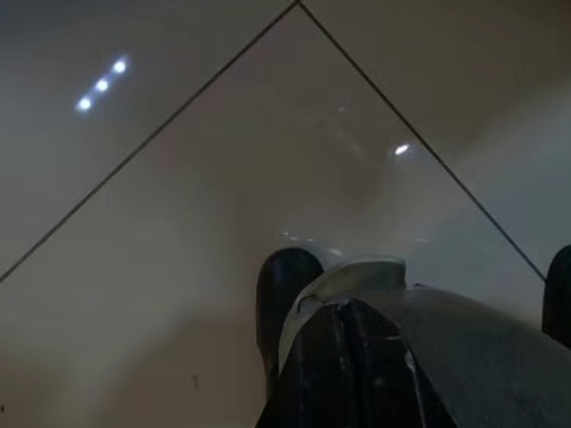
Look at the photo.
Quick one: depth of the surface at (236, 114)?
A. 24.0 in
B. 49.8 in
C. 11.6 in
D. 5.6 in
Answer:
A. 24.0 in
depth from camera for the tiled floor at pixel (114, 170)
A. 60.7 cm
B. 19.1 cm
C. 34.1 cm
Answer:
A. 60.7 cm
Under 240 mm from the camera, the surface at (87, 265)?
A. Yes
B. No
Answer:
B. No
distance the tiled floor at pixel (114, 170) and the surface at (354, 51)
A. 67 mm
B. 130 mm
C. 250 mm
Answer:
C. 250 mm
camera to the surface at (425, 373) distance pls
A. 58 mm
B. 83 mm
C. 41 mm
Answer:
B. 83 mm
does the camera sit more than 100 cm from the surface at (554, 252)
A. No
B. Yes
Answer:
A. No
